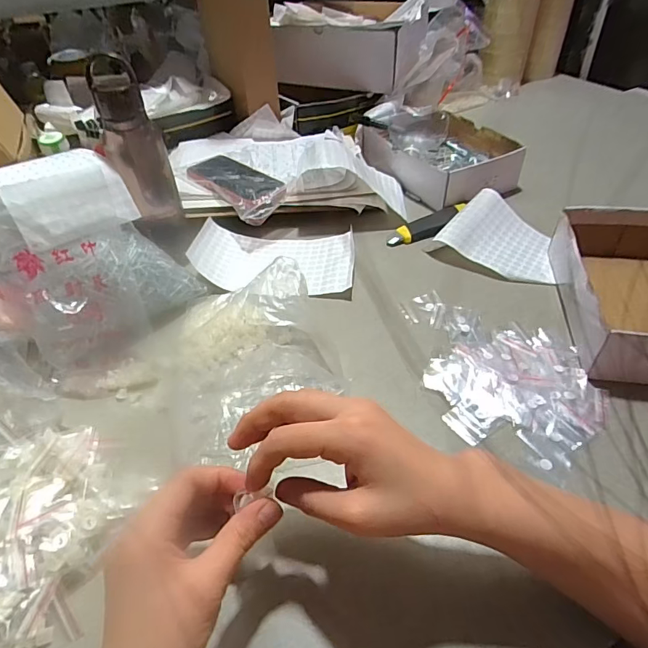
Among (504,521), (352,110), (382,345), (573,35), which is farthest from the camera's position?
(573,35)

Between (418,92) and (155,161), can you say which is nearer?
(155,161)

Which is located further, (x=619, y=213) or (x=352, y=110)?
(x=352, y=110)

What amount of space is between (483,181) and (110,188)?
51.8 centimetres

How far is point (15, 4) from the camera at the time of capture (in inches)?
26.75

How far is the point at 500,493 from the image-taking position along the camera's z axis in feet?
0.88

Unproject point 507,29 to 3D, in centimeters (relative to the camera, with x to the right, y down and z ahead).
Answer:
(41.1, -65.9, 100.5)

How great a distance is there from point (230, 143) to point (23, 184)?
416 mm

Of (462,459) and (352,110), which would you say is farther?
(352,110)

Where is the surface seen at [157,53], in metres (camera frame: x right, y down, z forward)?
(-0.351, -0.568, 0.946)

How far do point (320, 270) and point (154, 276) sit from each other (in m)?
0.20

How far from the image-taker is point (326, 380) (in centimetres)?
45.8

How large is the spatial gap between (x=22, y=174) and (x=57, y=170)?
0.108 ft

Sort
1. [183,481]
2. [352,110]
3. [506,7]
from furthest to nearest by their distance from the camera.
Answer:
[506,7] > [352,110] > [183,481]

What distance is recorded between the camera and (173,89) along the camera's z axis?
2.709 ft

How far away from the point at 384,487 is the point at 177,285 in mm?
375

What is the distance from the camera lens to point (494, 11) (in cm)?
99.3

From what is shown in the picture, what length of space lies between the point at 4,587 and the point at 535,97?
4.014ft

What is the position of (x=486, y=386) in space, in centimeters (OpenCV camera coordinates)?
(15.9, 6.1, 43.9)

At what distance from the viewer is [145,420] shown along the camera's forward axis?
1.438 ft

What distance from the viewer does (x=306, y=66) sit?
2.691 feet

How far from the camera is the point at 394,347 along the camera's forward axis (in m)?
0.49

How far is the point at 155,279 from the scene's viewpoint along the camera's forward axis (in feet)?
1.69
